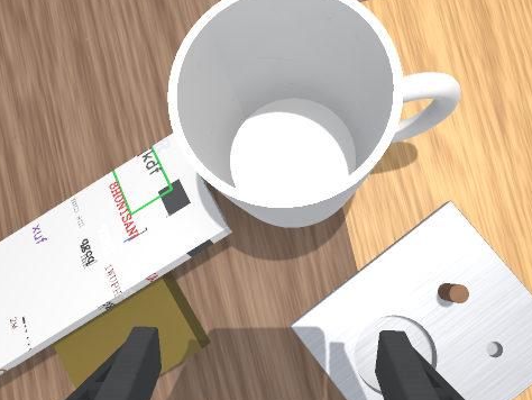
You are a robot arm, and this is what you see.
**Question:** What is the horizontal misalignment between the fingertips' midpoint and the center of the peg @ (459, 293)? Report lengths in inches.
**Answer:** Around 3.4 in.

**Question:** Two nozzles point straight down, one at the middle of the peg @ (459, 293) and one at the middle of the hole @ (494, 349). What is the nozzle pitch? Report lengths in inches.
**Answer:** Around 1.5 in.

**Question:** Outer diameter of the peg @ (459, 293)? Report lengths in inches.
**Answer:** Around 0.4 in.

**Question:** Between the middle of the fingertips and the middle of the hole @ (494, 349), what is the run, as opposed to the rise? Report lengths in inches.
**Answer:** Around 4.3 in.

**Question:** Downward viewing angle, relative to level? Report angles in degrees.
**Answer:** Around 79°.

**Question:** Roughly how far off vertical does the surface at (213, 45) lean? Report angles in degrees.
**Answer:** Around 0°.

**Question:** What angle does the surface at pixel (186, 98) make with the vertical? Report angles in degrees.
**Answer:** Around 0°.

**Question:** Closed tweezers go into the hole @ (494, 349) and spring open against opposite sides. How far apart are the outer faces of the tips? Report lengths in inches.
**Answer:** Around 0.3 in.

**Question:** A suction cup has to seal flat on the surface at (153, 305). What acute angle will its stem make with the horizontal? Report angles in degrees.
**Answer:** Around 90°.

